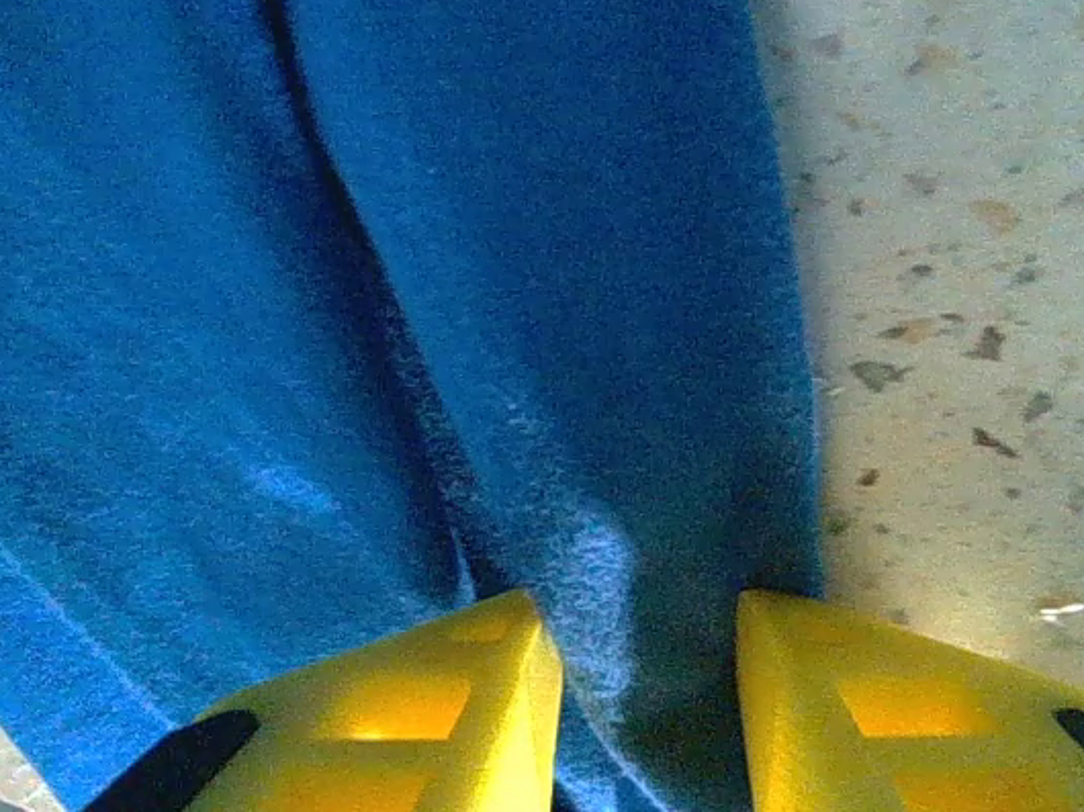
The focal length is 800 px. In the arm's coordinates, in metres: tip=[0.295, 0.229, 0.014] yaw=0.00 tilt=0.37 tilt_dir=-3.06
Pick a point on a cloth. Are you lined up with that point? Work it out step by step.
Cloth: pixel (391, 316)
Where the gripper would land: (648, 626)
Gap right in the image ≈ -0.029 m
Gap up in the image ≈ 0.036 m
Image right, in the arm's axes = (cos(yaw), sin(yaw)) = (cos(0.00), sin(0.00)) = (1.000, 0.000)
Image up, in the arm's axes = (-sin(yaw), cos(yaw)) = (0.000, 1.000)
Move = gap right * image right + gap up * image up = -0.029 * (1.000, 0.000) + 0.036 * (0.000, 1.000) = (-0.029, 0.036) m
New position = tip + move = (0.295, 0.229) + (-0.029, 0.036) = (0.266, 0.265) m
Length of the move = sqrt((-0.029)^2 + 0.036^2) = 0.046 m
Lined up (within 0.02 m)? 0.046 >= 0.02, so no
